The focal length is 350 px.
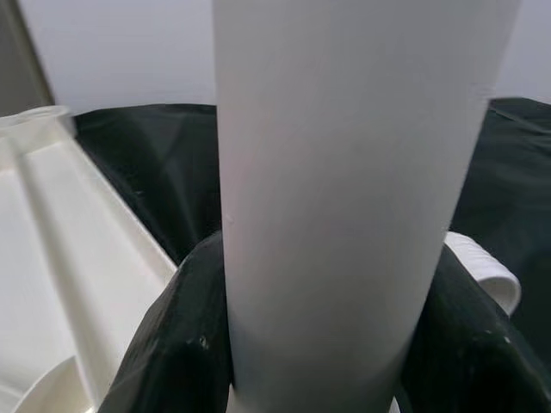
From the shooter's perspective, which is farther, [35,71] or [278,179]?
[35,71]

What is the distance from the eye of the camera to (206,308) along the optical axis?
59mm

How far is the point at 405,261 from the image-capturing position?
54 millimetres

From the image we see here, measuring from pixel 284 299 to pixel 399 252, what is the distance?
0.063ft

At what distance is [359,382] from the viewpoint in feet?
0.20

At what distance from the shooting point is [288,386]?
2.42 inches

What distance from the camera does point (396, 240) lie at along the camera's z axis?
0.174ft

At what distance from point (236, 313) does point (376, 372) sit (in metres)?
0.03

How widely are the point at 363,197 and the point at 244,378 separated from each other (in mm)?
41

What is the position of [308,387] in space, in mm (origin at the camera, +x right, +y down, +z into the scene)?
(6, 32, 61)

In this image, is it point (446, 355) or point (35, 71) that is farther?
point (35, 71)

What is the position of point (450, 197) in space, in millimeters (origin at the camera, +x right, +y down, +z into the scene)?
(27, -1, 55)

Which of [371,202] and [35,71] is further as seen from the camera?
[35,71]

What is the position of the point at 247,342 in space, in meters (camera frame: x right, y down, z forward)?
(-0.005, 0.025, 0.062)

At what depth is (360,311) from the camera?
5.5 centimetres

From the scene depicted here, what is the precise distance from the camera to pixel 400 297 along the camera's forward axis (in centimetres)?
5.6

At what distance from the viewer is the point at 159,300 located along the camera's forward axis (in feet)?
0.21

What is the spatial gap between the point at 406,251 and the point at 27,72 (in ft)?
1.87

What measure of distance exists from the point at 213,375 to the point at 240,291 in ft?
0.05

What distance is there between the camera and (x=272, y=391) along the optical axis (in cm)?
6.3

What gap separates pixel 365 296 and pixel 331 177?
20mm
